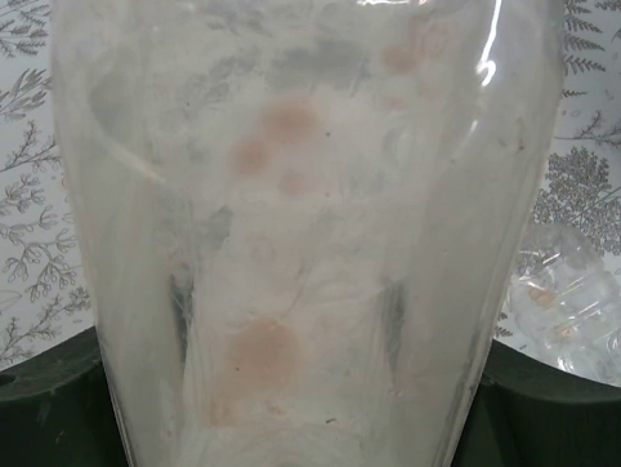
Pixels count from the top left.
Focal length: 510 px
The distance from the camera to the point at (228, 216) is 0.304 m.
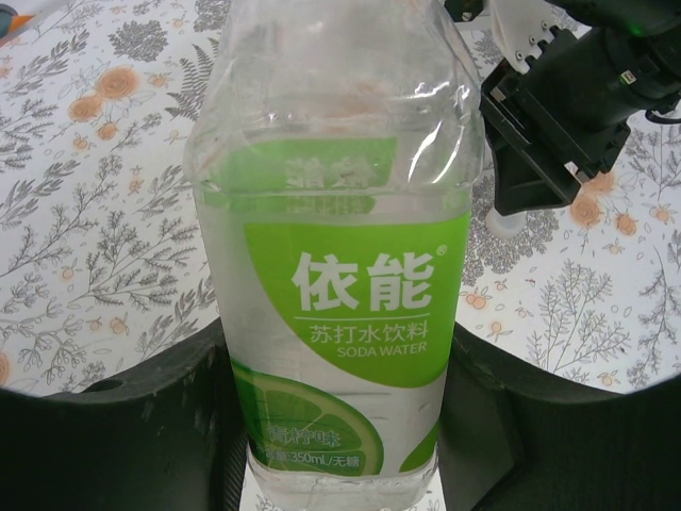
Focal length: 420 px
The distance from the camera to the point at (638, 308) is 0.357 m.
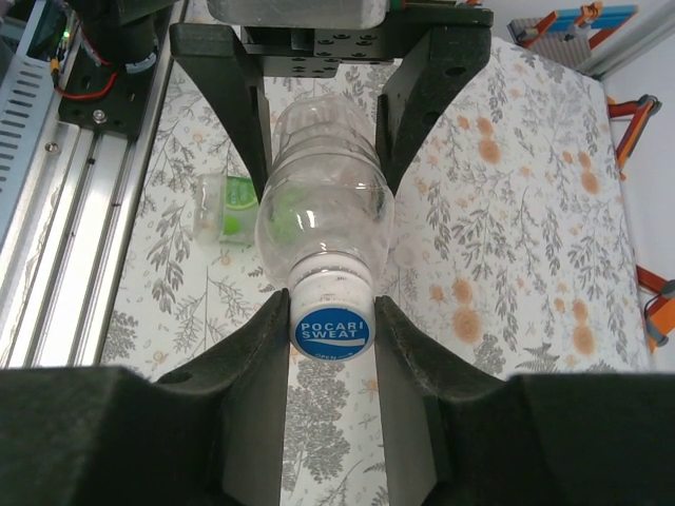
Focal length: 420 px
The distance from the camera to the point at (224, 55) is 0.138 m.
